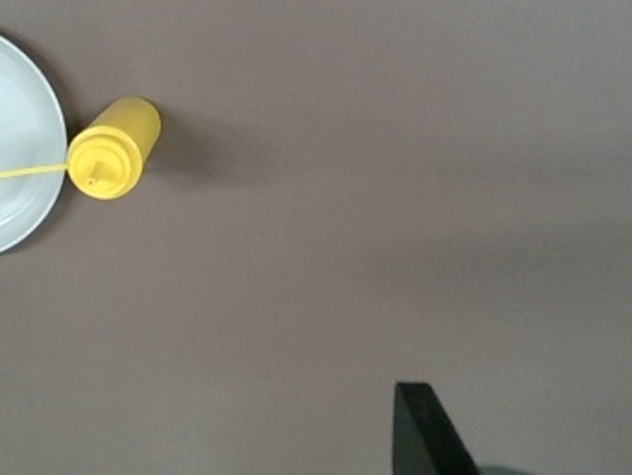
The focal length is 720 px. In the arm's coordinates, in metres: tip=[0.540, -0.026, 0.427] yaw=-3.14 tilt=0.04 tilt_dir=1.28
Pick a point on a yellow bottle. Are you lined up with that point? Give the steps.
Yellow bottle: at (108, 154)
Where the gripper would land: (225, 129)
Gap right in the image ~ -0.069 m
Gap up in the image ~ 0.007 m (measured in the arm's xy plane; from this camera angle, the point appears below the landing spot)
Image right, in the arm's axes = (cos(yaw), sin(yaw)) = (cos(-3.14), sin(-3.14)) = (-1.000, -0.002)
Image up, in the arm's axes = (-sin(yaw), cos(yaw)) = (0.002, -1.000)
Move = gap right * image right + gap up * image up = -0.069 * (-1.000, -0.002) + 0.007 * (0.002, -1.000) = (0.069, -0.007) m
Goal = tip + move = (0.540, -0.026) + (0.069, -0.007) = (0.609, -0.033) m
Length of the move = sqrt(0.069**2 + (-0.007)**2) = 0.069 m
Lined up (within 0.02 m)? 0.069 >= 0.02, so no
